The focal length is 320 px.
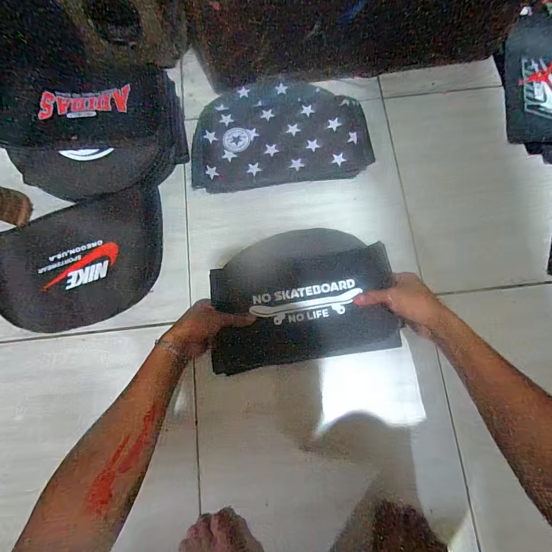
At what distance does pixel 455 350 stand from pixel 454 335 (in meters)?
0.02

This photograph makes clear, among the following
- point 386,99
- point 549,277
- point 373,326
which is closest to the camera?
point 373,326

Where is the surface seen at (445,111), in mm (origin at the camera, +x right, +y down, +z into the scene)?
(322, -312, 602)

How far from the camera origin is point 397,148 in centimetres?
59.9

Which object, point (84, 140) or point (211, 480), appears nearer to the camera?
point (211, 480)

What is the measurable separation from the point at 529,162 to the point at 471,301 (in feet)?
0.95

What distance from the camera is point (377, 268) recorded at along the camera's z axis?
483 mm

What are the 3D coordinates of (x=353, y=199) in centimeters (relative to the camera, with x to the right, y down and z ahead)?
(14.3, -14.1, 58.4)

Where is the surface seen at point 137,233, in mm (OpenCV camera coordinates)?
(-247, -76, 564)

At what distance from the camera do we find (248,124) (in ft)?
1.88

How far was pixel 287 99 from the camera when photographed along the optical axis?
59.4 centimetres

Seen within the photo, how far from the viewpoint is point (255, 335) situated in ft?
1.62

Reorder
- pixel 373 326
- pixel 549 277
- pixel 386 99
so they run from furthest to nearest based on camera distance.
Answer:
pixel 386 99 > pixel 549 277 > pixel 373 326

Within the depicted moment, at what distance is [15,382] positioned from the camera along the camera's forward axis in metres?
0.51

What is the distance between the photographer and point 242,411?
522 mm

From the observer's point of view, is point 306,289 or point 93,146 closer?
point 306,289

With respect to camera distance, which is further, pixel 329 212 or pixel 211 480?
pixel 329 212

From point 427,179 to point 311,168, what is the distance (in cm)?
21.5

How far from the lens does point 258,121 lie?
0.57 metres

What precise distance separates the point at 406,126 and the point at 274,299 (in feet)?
1.39

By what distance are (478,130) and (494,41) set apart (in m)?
0.19

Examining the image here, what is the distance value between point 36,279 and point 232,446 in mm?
426

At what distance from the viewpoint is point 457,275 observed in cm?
54.0
